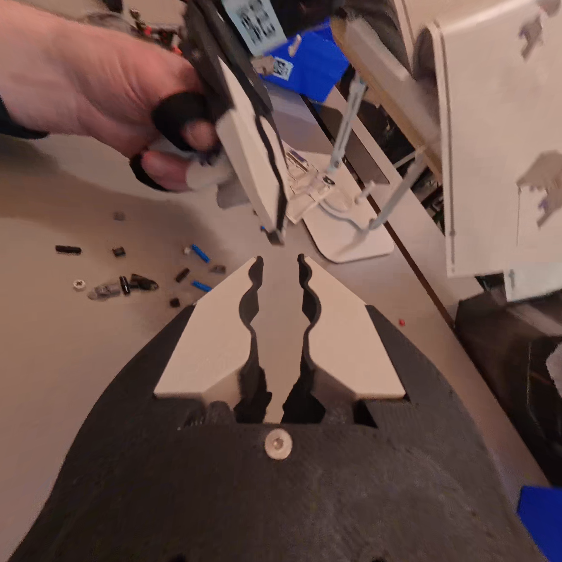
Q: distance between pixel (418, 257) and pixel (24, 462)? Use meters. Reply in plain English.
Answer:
Roughly 0.517 meters.
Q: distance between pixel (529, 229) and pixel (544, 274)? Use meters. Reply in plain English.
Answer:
Roughly 0.046 meters.
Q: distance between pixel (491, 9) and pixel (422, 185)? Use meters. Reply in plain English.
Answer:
Roughly 2.012 meters.
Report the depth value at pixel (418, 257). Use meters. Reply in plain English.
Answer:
Around 0.427 meters.
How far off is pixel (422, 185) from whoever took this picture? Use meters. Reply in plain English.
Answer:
Roughly 1.849 meters.
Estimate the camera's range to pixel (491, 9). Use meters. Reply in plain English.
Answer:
Approximately 0.170 meters.
